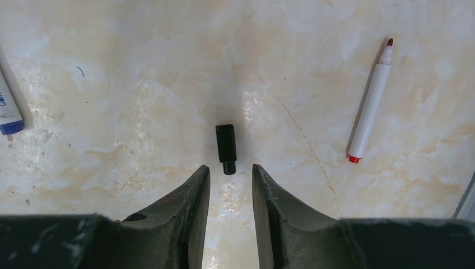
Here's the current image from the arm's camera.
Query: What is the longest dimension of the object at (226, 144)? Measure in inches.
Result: about 1.3in
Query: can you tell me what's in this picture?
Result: a dark gripper is over a pale beige stone-like surface with a small black cylindrical object in the middle, an uncapped white and red marker on the right, and part of a whitish item with a blue end at the left edge.
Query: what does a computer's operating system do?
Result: it manages the hardware and lets other programs run on the computer.
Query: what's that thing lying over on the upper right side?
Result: it's a white marker with a red tip and a red end, with its cap off.
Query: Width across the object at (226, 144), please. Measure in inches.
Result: about 0.5in
